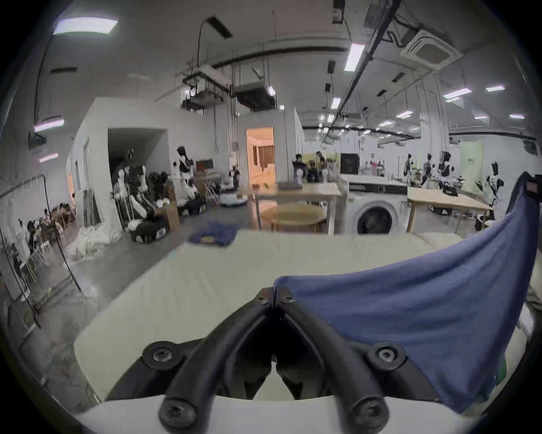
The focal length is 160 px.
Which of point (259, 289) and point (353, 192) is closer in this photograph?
point (259, 289)

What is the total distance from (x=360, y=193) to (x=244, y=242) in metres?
0.98

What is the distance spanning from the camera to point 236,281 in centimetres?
66.1

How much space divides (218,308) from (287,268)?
36.8 cm

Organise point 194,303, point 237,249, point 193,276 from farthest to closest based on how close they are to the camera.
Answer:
point 237,249 > point 193,276 > point 194,303

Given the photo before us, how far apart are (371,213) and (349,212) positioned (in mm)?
207

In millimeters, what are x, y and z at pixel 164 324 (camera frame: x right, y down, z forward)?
(-379, 379, 405)

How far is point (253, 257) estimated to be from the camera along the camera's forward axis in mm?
854

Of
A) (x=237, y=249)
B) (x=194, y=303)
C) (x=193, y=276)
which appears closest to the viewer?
(x=194, y=303)

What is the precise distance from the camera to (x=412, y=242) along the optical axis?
2.498 feet

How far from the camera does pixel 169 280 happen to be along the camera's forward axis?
2.125 feet

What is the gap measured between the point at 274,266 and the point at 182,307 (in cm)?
45.7

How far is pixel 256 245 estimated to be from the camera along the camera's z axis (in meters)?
0.98

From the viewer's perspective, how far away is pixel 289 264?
77.2cm

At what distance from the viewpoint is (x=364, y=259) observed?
28.40 inches

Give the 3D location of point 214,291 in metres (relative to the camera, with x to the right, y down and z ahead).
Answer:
(-0.236, 0.306, 0.596)

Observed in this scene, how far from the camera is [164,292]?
565mm

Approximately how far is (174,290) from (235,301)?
298 millimetres

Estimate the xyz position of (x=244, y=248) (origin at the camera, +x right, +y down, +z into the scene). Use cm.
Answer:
(-15.9, 18.8, 94.9)

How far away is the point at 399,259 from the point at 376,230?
67.3cm

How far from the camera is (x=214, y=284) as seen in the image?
0.64 metres

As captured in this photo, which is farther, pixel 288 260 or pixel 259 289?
pixel 288 260

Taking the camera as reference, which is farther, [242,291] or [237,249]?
[237,249]
